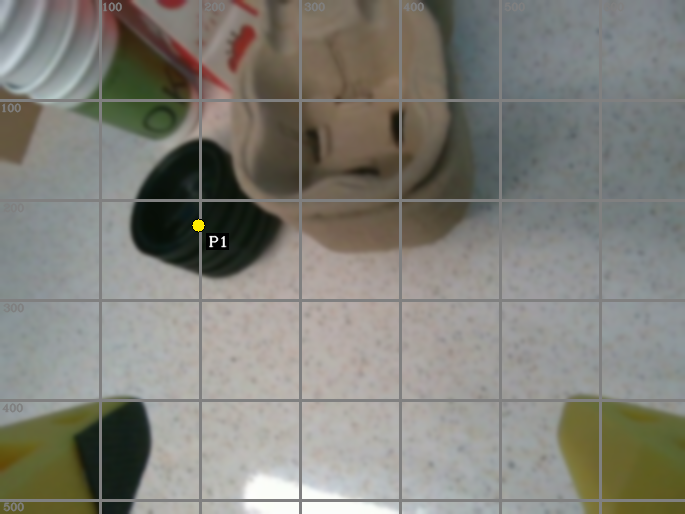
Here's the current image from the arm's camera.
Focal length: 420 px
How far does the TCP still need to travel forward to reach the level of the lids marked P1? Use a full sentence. In the pointing direction, the distance still to close between the jaws and the lids marked P1 is 7 in.
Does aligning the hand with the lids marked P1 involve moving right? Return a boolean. False
